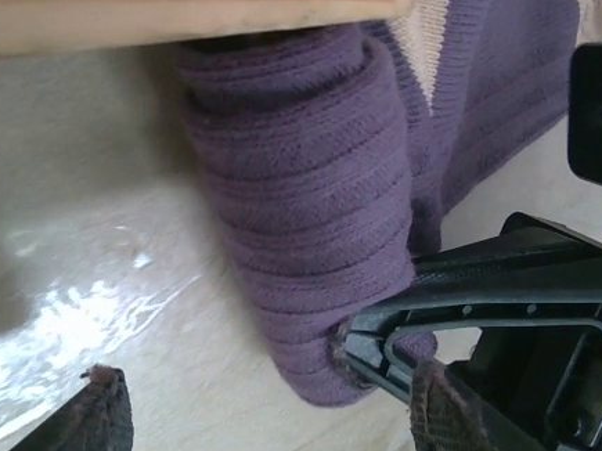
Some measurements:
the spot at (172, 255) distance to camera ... 0.125 m
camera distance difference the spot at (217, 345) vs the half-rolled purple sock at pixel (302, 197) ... 0.037 m
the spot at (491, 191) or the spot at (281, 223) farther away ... The spot at (491, 191)
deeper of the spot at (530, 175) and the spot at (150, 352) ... The spot at (530, 175)
